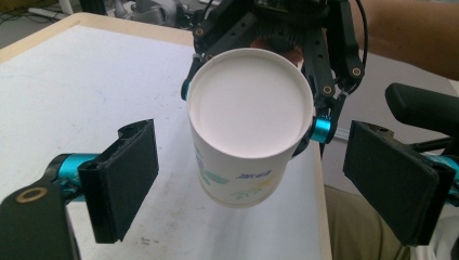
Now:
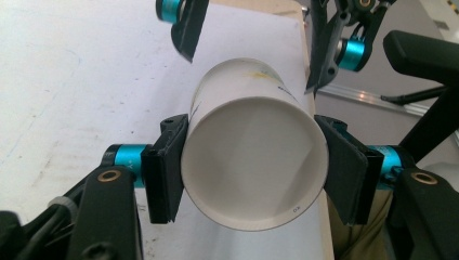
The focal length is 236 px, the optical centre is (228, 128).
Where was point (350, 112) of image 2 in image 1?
hidden
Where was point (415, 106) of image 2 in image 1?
[428, 155]
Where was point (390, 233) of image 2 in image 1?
on the gripper
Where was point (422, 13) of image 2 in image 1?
hidden
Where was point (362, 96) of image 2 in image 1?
hidden
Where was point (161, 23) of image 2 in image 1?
[180, 69]
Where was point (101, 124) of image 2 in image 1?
hidden
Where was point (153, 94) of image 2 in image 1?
[167, 133]
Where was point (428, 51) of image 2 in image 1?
[427, 103]
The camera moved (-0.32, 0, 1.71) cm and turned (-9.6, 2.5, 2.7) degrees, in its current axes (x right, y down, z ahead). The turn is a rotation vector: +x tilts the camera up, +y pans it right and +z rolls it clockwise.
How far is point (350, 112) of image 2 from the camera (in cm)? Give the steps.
Match in image 1: hidden, so can't triangulate
Depth ≈ 109.3 cm
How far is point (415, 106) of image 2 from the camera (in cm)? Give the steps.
Match in image 1: (428, 155)
Lens distortion: small
Without the rotation = (428, 155) rotated by (9.6, -2.5, -2.7) degrees = (411, 106)
Parallax in x = 411 - 415 = -4 px, too small to triangulate
Depth ≈ 114.5 cm
